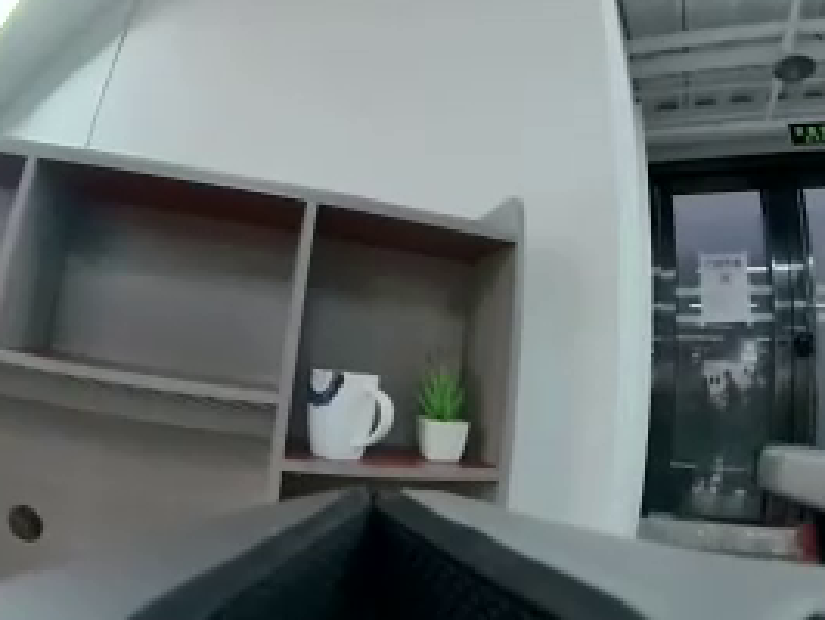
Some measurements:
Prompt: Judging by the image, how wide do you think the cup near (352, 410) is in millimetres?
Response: ~88 mm.

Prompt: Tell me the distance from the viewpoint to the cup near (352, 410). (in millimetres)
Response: ~474 mm.

